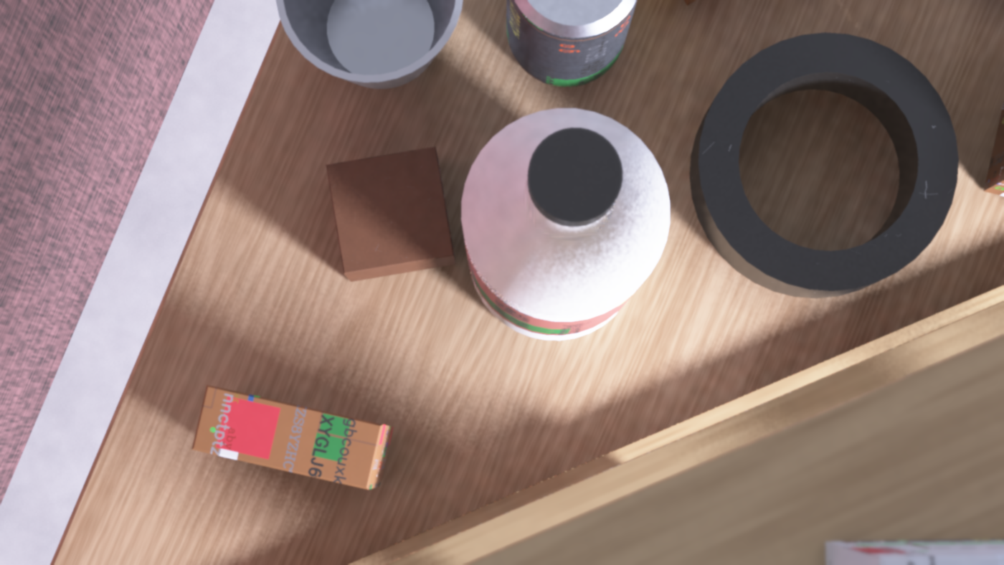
Q: Compute the depth of the bottle located at (563, 221) in camera coordinates.
A: Approximately 0.749 m.
Q: Can you measure the bottle located at (563, 221) to the box located at (292, 438)?
A: Approximately 0.237 m.
Q: Tell me the distance between the camera and the block located at (391, 214).
A: Approximately 1.000 m.
